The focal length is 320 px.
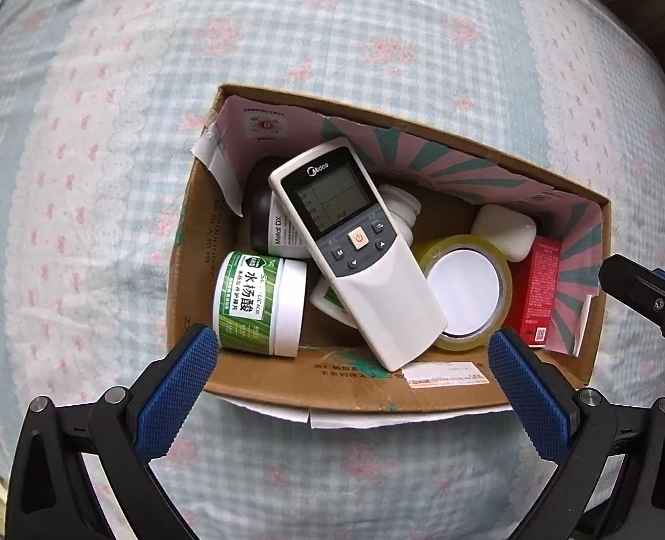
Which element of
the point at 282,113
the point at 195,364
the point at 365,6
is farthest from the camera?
the point at 365,6

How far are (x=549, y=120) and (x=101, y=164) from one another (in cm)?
49.1

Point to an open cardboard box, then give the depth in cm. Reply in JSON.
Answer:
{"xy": [354, 389], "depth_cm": 19.8}

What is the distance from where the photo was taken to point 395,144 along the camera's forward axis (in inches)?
7.35

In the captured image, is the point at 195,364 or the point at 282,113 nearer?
the point at 195,364

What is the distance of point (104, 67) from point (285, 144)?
24.3 centimetres

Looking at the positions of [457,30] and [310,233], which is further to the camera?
[457,30]

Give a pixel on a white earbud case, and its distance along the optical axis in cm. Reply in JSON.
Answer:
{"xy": [502, 230], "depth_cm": 24.9}

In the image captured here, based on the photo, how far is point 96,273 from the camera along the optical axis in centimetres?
23.6

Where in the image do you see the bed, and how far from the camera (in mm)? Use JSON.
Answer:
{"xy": [354, 22], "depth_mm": 256}

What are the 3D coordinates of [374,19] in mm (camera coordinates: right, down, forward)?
(41, -260, 259)

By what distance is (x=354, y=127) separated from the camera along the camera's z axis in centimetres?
17.4

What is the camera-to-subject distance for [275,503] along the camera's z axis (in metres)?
0.266

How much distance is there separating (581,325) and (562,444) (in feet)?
0.716

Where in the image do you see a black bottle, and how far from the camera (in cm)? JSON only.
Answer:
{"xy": [267, 223], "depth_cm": 20.6}

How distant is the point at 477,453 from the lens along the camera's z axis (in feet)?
0.970

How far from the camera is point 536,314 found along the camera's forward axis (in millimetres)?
252

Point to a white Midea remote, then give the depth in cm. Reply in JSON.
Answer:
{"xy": [354, 251], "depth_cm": 19.9}

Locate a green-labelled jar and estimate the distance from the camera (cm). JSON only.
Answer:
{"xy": [255, 306], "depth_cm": 19.3}

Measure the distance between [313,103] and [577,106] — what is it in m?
0.389

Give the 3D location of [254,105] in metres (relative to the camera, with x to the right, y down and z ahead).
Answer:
(-0.047, -0.094, 0.165)

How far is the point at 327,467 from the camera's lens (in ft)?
0.889

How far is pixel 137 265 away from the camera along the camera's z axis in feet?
0.792
